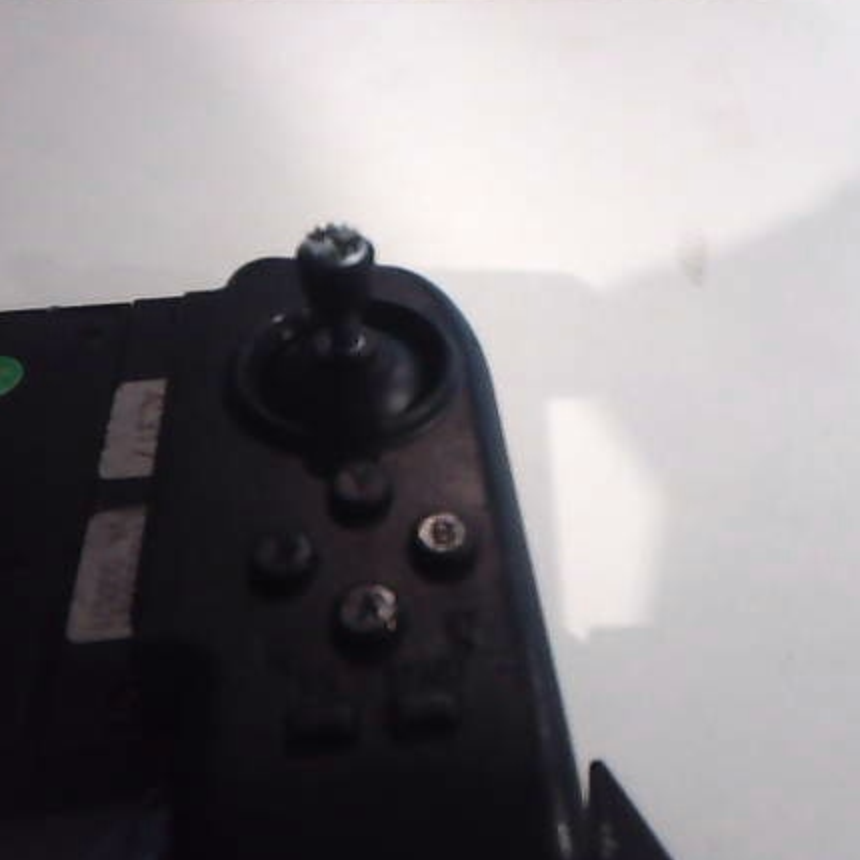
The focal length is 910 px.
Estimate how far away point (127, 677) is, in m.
0.102
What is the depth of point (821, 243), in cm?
20.7
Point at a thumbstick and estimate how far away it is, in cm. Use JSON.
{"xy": [335, 259], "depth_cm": 10.7}
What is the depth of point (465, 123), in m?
0.228
